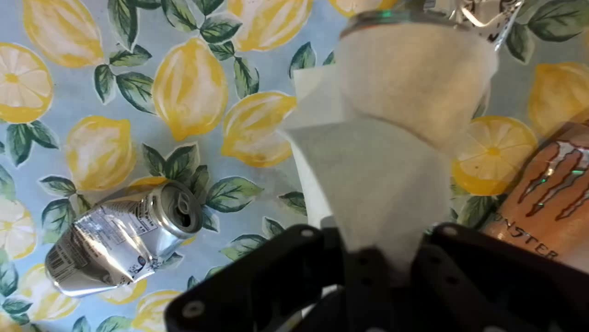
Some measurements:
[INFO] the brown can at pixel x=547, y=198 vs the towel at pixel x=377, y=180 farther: brown can
